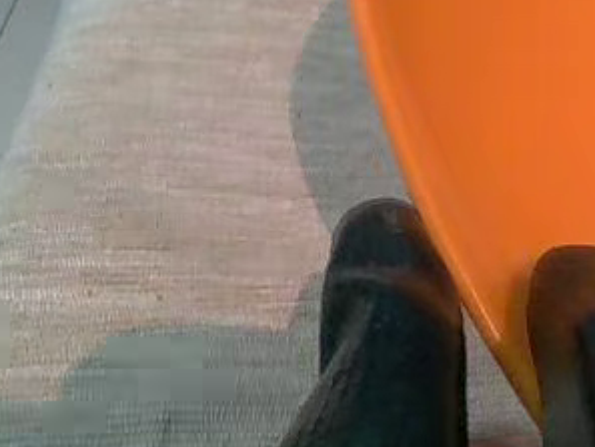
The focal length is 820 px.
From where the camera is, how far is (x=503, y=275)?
96mm

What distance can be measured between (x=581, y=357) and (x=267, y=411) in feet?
0.214

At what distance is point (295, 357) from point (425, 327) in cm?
6.1

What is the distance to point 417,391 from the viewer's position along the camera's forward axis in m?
0.066

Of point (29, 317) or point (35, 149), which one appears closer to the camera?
point (29, 317)

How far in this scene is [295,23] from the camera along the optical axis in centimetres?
20.6

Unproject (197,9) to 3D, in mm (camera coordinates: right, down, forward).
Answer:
(-25, -54, 208)

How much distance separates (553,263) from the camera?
0.288 feet

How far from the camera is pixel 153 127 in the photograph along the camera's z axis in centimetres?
17.3

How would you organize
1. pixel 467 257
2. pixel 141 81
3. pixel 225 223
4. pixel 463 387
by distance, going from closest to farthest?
1. pixel 463 387
2. pixel 467 257
3. pixel 225 223
4. pixel 141 81

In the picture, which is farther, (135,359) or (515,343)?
(135,359)

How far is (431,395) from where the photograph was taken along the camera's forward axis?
0.218 ft

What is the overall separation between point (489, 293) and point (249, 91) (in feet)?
0.347

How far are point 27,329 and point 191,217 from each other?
34 mm

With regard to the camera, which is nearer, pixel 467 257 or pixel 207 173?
pixel 467 257

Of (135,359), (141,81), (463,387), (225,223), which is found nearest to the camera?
(463,387)

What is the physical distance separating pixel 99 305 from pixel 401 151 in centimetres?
6.5

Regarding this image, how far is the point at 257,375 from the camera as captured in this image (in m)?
0.130

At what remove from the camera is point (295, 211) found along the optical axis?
0.157 metres

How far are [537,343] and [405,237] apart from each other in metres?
0.019

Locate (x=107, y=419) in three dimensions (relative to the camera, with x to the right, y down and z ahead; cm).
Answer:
(-2.7, 2.9, 12.5)

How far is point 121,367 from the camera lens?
131mm

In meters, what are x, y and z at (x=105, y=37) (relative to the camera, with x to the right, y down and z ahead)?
(-0.044, -0.044, 0.198)
